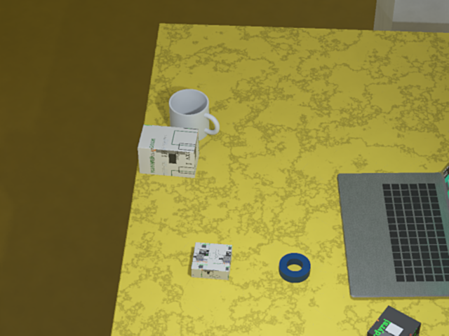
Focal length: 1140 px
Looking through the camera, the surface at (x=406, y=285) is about 221 cm away.
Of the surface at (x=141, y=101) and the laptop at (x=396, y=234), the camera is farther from the surface at (x=141, y=101).
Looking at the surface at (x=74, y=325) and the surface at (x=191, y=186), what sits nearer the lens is the surface at (x=191, y=186).
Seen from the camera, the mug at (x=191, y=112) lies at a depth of 256 cm.
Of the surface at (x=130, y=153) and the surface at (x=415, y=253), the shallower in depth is the surface at (x=415, y=253).
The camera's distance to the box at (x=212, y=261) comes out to 224 cm.
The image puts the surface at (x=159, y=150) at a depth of 239 cm.
